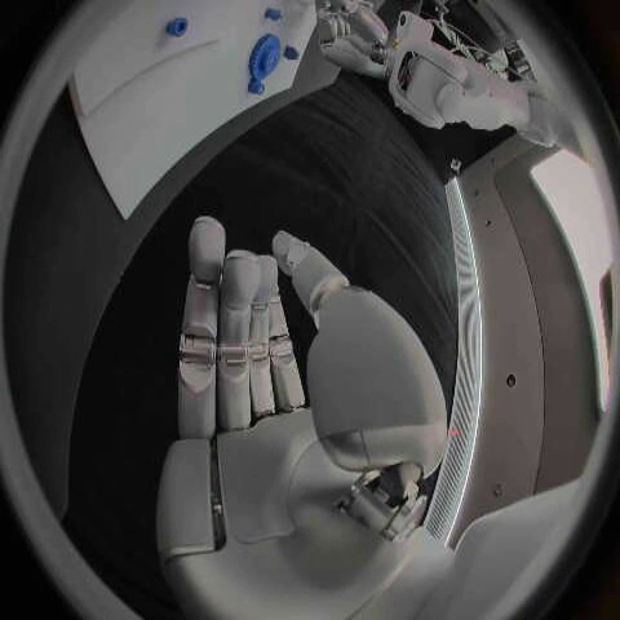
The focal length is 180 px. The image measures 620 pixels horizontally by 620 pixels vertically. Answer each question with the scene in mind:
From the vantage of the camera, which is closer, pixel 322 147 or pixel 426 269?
pixel 322 147

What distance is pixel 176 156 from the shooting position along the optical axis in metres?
0.151

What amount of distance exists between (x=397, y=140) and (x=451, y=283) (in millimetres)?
1433

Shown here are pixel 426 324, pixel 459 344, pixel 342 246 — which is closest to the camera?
pixel 342 246

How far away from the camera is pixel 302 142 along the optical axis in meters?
0.849

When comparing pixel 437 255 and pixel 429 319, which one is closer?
pixel 429 319

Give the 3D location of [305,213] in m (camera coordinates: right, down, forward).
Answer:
(0.003, -0.355, 0.759)

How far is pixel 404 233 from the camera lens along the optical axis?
1089 mm

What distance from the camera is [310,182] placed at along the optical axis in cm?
81.0

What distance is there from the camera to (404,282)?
3.210ft

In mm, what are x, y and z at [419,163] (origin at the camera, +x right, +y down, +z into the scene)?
(1460, -1499, 1641)

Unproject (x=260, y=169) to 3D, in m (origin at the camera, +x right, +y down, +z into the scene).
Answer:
(-0.210, -0.528, 0.705)

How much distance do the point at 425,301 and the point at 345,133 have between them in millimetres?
1166

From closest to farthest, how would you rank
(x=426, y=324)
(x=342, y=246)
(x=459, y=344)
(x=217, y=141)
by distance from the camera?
(x=217, y=141)
(x=342, y=246)
(x=426, y=324)
(x=459, y=344)

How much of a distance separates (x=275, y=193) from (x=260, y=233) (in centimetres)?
19.4

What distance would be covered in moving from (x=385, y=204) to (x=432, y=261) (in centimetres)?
58.9

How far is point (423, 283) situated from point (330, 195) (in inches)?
32.32

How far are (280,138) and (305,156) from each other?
0.543 feet

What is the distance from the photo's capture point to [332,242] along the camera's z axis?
0.792 metres

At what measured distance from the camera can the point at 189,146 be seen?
161mm

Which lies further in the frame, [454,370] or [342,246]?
[454,370]

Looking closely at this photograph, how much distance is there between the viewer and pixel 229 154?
65.4cm

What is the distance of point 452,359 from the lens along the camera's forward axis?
113.8 centimetres
